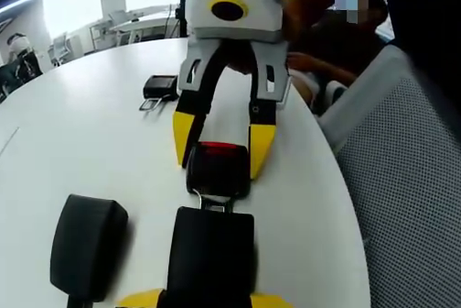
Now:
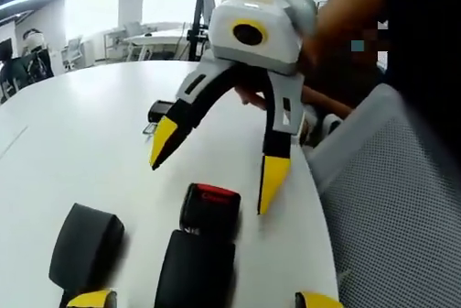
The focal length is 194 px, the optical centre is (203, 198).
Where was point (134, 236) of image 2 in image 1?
[138, 222]
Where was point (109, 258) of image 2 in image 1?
[113, 249]
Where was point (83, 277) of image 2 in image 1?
[86, 275]
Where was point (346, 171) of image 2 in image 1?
[360, 134]
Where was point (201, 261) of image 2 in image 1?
[217, 242]
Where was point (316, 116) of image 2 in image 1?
[318, 83]
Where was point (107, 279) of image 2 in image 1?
[114, 274]
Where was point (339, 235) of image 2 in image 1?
[360, 201]
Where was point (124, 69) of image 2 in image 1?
[113, 54]
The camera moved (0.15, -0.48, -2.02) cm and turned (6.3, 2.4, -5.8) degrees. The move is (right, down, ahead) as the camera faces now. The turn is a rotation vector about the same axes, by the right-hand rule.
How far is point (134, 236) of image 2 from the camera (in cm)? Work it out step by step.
Match in image 1: (138, 222)
Lens distortion: too large to triangulate
Estimated depth: about 16.7 cm
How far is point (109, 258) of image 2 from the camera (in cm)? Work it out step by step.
Match in image 1: (113, 249)
Lens distortion: too large to triangulate
Estimated depth: about 14.3 cm
